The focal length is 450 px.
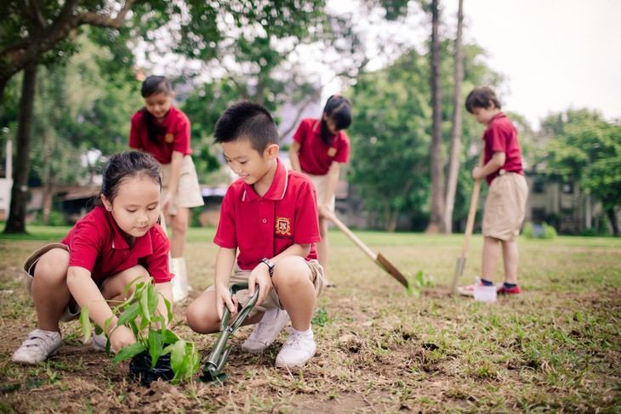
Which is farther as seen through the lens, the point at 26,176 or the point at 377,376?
the point at 26,176

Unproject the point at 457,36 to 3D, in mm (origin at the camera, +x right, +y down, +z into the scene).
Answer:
(5827, -6789, 17719)

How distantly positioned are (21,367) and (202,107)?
1522 cm

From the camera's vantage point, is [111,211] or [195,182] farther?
[195,182]

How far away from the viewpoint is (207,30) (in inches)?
279

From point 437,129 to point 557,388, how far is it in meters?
18.3

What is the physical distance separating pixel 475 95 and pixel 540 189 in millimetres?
32649

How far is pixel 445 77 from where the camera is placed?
2661 centimetres

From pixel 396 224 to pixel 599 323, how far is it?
31541 millimetres

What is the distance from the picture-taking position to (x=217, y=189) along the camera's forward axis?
3331 centimetres

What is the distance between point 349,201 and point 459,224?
28.3 feet

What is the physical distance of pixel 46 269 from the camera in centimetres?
209

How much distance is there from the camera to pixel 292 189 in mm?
2289

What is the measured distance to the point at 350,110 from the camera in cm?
394

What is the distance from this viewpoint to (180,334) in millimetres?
2635

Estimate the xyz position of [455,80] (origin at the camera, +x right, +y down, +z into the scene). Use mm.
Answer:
(5901, -5157, 18156)

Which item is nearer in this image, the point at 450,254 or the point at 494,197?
the point at 494,197

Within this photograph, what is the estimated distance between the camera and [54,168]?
2745 cm

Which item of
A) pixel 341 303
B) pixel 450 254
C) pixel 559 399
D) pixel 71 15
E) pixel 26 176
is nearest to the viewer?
pixel 559 399

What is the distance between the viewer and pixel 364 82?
1709 centimetres

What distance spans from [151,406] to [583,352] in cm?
210

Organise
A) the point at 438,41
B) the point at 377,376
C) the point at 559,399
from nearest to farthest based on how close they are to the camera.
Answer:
the point at 559,399, the point at 377,376, the point at 438,41

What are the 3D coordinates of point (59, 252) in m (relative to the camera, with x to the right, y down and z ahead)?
(-1.20, 0.22, 2.13)
